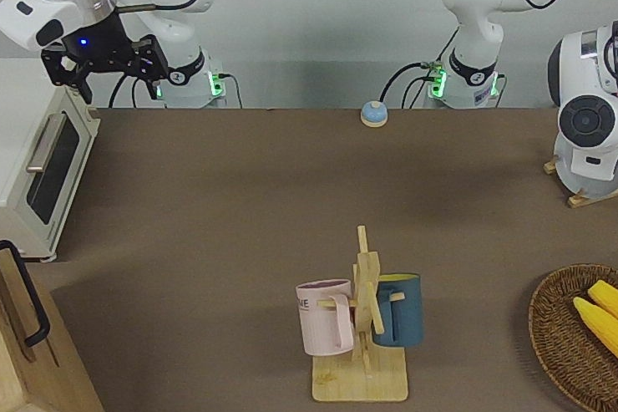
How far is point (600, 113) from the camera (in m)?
0.684
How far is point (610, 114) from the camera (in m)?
0.679
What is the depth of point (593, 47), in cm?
71.0
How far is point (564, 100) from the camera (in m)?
0.713
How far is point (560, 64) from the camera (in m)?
0.737
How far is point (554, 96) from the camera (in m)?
0.763
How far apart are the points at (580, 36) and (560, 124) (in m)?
0.134
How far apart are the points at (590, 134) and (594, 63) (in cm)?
10.0
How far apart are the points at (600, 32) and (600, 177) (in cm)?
23.7
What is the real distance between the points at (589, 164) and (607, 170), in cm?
2.9
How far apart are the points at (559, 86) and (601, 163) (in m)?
0.165
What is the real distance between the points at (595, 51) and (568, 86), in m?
0.057
